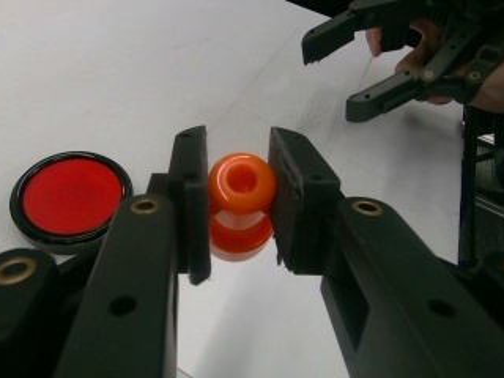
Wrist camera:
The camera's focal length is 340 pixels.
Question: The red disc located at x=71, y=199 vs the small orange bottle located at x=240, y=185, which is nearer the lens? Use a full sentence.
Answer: The nearer to the camera, of the red disc located at x=71, y=199 and the small orange bottle located at x=240, y=185, is the small orange bottle.

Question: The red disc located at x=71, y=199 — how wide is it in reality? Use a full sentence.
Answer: The physical width of the red disc located at x=71, y=199 comes out to 5.5 centimeters.

